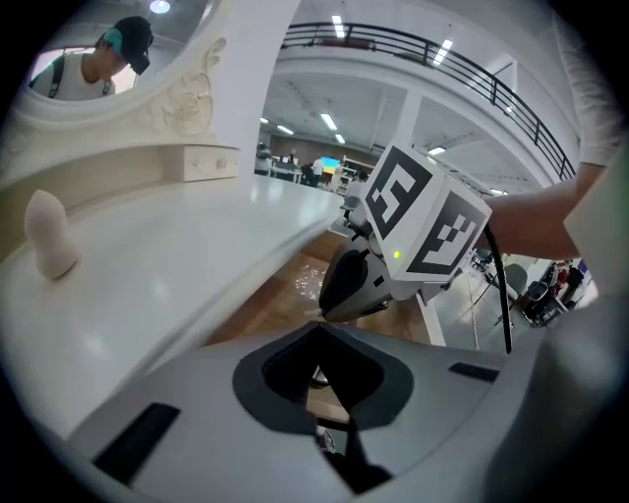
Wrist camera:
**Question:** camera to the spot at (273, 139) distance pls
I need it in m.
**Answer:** Approximately 4.094 m.

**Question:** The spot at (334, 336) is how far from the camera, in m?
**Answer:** The depth is 0.084 m.

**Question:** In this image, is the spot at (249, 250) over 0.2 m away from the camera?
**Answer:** No.

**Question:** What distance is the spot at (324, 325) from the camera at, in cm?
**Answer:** 10.0 cm.

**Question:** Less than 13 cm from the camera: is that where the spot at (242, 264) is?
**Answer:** Yes.

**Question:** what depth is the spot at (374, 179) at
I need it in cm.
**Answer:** It's 11.0 cm away.

